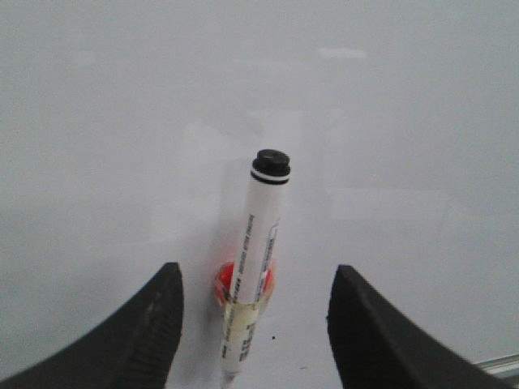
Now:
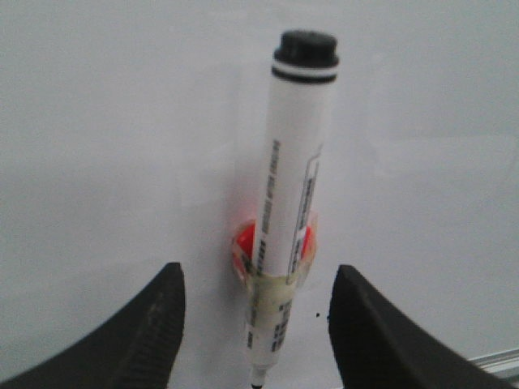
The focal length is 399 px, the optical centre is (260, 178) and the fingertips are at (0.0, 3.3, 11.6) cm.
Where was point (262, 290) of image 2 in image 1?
[236, 313]
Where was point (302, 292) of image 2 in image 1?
[262, 317]
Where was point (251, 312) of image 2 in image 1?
[226, 330]
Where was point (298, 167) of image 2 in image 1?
[264, 231]
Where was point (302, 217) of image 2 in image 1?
[265, 263]
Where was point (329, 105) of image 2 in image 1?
[284, 196]
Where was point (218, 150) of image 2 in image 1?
[210, 213]
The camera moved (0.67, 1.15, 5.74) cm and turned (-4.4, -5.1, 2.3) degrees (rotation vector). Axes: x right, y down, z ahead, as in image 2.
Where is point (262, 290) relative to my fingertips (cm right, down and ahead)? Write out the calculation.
In image 1: (236, 313)
Lens distortion: small, but the parallax is too slight for a reliable depth
Estimated depth ≈ 12.2 cm
Right of the camera = (x − centre x) × depth / focal length = (262 − 260) × 12.2 / 399 = 0.1 cm
Down from the camera = (y − centre y) × depth / focal length = (290 − 178) × 12.2 / 399 = 3.4 cm
From the fingertips = (right, down, depth) − fingertips = (0.1, 3.4, 12.2) − (0.0, 3.3, 11.6) = (0.1, 0.1, 0.6) cm
Would closing now pinch that exact spot? yes
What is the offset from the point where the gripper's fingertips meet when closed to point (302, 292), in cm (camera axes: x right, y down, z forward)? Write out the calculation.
In image 1: (262, 317)
Lens distortion: small
Without the rotation = (262, 317) rotated by (4.4, 5.1, -2.3) degrees = (302, 283)
Shift in y = 283 − 292 = -9 px, too small to triangulate
Estimated depth ≈ 16.4 cm
Right of the camera = (x − centre x) × depth / focal length = (302 − 260) × 16.4 / 399 = 1.7 cm
Down from the camera = (y − centre y) × depth / focal length = (292 − 178) × 16.4 / 399 = 4.7 cm
From the fingertips = (right, down, depth) − fingertips = (1.7, 4.7, 16.4) − (0.0, 3.3, 11.6) = (1.7, 1.4, 4.8) cm
Would closing now pinch that exact spot? no
